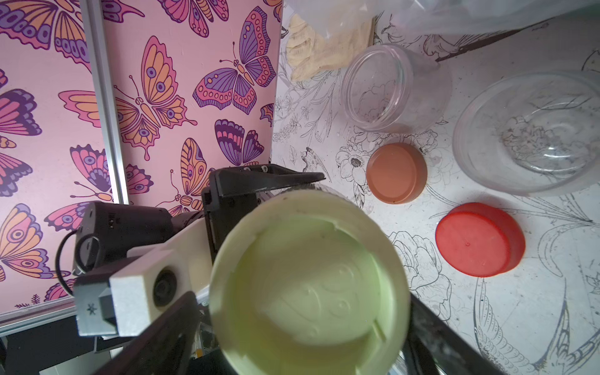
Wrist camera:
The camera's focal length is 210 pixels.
The horizontal direction the red lid at <480, 238> must move in the image to reach the pale green lid at <311, 294> is left.
Camera depth of the red lid at <480, 238> relative to the pale green lid at <311, 294>: farther.
In the image, the sideways direction toward the emptied jar for the gripper is right.
to get centred horizontally in the frame, the brown lid at <397, 167> needs to go left.
the emptied jar is the destination; in depth from the camera, the brown lid at <397, 167> goes closer
